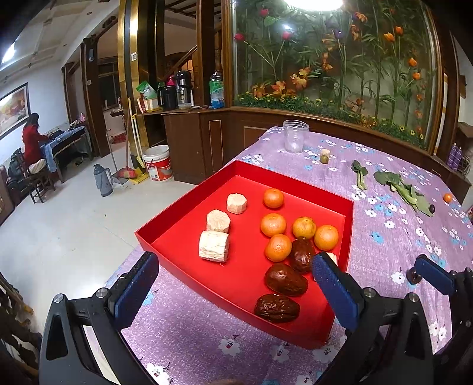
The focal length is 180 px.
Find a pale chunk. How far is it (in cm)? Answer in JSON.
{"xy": [212, 242], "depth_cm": 19.5}
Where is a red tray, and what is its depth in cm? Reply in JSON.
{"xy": [233, 285], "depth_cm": 18.5}
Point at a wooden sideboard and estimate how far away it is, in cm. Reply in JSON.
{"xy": [204, 139], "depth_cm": 147.4}
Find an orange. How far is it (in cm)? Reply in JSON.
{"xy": [278, 248], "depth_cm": 19.6}
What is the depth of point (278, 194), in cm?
27.8
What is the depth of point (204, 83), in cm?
131.6
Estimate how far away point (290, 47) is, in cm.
94.9
